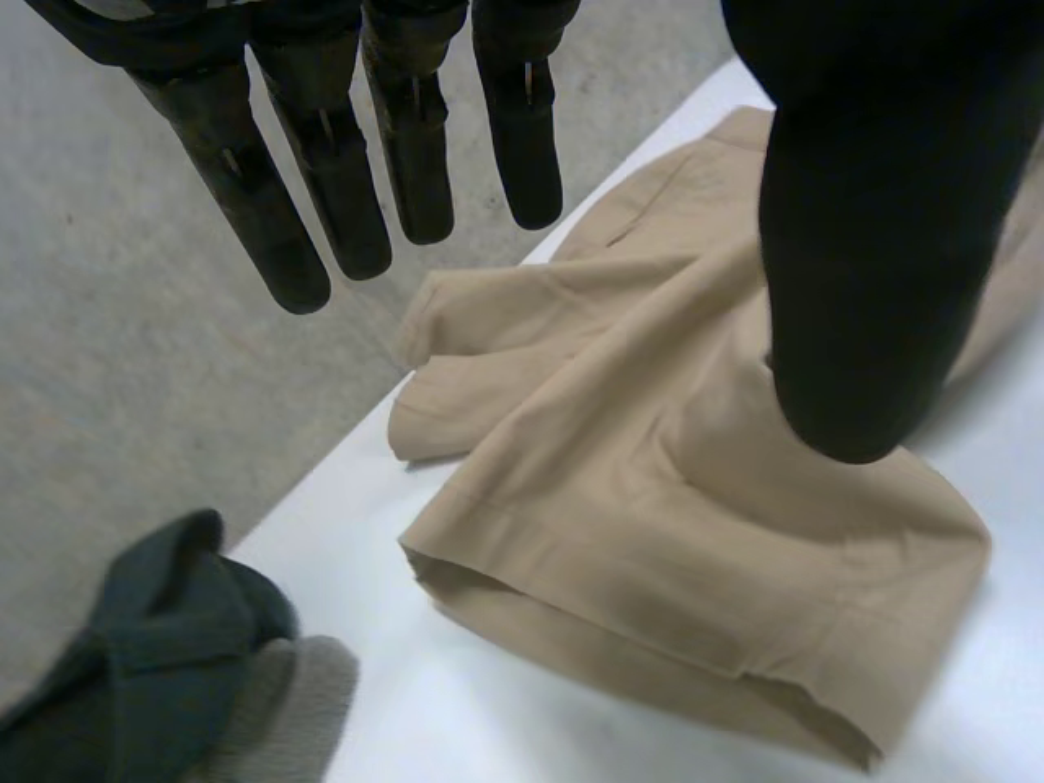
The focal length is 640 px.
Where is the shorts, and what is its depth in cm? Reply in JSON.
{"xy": [149, 654], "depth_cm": 27.7}
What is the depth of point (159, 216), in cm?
59.4
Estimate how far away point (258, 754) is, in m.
0.299
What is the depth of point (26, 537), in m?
0.568
